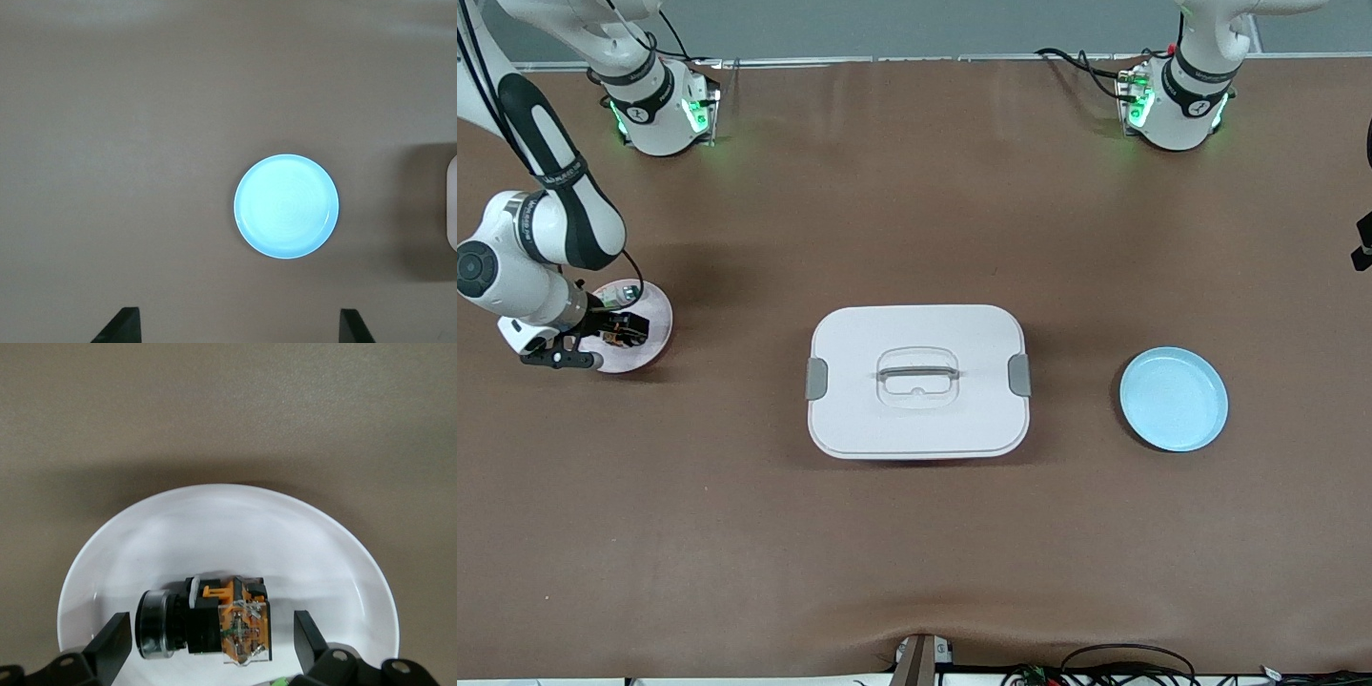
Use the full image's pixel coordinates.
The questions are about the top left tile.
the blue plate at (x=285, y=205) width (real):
188 mm
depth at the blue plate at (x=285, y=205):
613 mm
